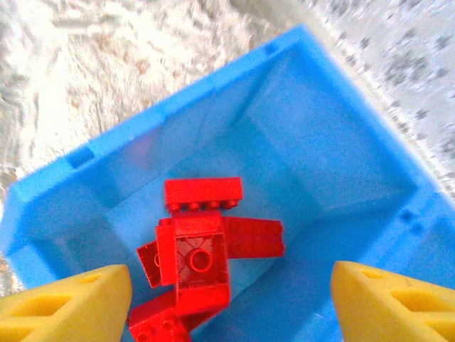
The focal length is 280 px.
(1) What is the fingertip distance to the bright blue three-part plastic bin @ (x=320, y=128)?
Solution: Approx. 16 cm.
